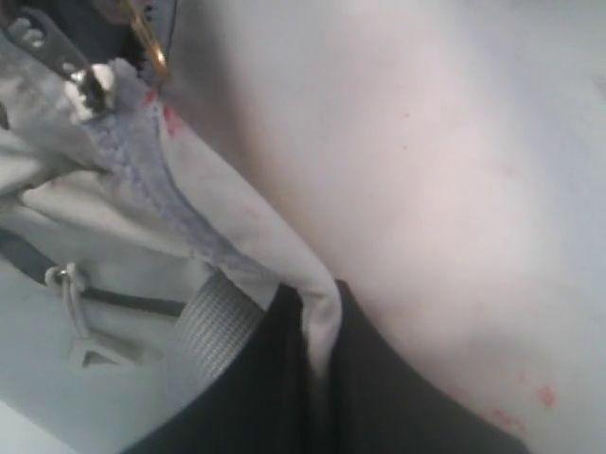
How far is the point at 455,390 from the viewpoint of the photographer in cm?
15.4

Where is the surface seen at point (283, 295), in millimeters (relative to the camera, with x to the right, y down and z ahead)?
(-4, 21, 108)

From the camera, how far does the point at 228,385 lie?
0.246 feet

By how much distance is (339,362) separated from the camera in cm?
9.0

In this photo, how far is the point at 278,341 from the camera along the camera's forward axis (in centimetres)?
8.9

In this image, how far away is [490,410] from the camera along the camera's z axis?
0.501ft

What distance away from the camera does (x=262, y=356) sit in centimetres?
8.4

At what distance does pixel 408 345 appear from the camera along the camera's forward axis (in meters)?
0.158

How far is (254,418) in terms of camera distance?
65 mm

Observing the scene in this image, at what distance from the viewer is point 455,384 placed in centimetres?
15.4
